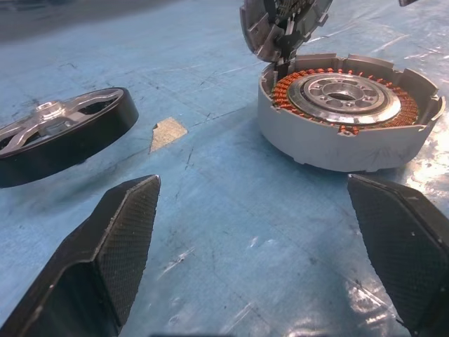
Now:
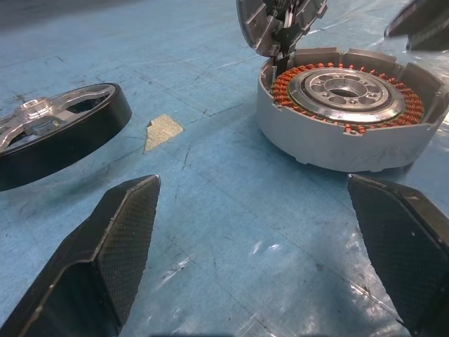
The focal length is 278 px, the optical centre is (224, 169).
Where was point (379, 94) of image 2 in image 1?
[375, 97]
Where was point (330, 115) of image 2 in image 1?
[327, 117]
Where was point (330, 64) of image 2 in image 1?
[329, 70]
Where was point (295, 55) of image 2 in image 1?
[296, 61]
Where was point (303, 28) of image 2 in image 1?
[304, 35]
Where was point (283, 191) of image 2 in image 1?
[280, 190]
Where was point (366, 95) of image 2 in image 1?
[363, 98]
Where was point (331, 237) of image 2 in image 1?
[326, 233]
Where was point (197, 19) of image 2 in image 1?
[204, 27]
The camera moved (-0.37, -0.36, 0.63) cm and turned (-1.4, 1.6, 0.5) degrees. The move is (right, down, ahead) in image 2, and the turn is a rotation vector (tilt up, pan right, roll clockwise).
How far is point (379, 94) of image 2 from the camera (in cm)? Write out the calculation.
Same point in image 1: (375, 97)
Lens distortion: small
Corrected for the turn = (375, 97) rotated by (1.4, -1.6, -0.5) degrees = (365, 90)
Disparity in x = 365 - 379 = -14 px
Pixels from centre = 365 - 224 = 141 px
Depth = (focal length * move right - pixels from centre * move ahead) / disparity = (278 * (-0.37) - 141 * 0.63) / (-14) = (-102.86 - 88.83) / (-14) = -191.69 / (-14) = 13.7 cm
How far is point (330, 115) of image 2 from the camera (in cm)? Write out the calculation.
Same point in image 1: (327, 117)
Lens distortion: small
Corrected for the turn = (327, 117) rotated by (1.4, -1.6, -0.5) degrees = (318, 110)
Disparity in x = 318 - 330 = -12 px
Pixels from centre = 318 - 224 = 94 px
Depth = (focal length * move right - pixels from centre * move ahead) / disparity = (278 * (-0.37) - 94 * 0.63) / (-12) = (-102.86 - 59.22) / (-12) = -162.08 / (-12) = 13.5 cm
